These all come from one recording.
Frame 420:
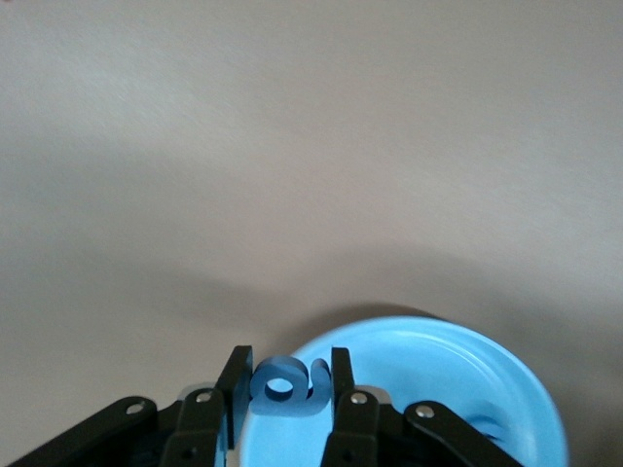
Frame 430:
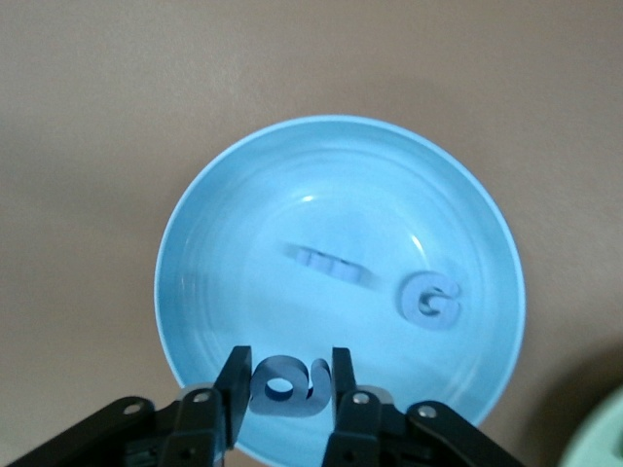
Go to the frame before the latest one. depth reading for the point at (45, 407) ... 0.261 m
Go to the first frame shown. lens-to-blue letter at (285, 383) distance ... 0.153 m
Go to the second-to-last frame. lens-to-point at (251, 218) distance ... 0.239 m
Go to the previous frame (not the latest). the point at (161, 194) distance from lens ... 0.239 m
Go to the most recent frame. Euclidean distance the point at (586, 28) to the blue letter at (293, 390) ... 0.229 m
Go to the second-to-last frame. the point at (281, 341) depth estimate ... 0.249 m
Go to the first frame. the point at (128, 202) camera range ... 0.240 m
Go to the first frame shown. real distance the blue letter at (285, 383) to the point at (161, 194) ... 0.149 m
